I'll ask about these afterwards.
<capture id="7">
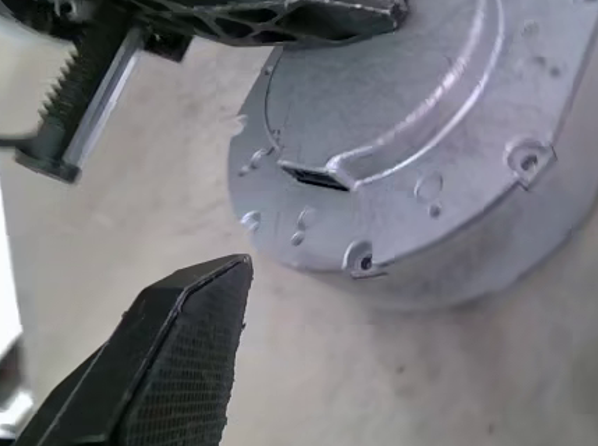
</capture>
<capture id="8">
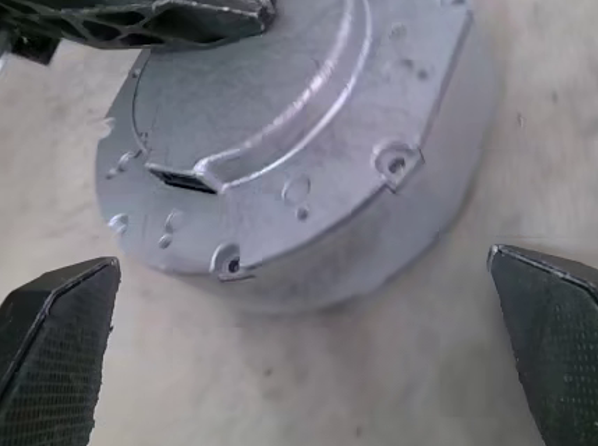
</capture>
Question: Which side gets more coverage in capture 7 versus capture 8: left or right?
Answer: left

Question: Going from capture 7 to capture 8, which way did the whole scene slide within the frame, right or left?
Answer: left

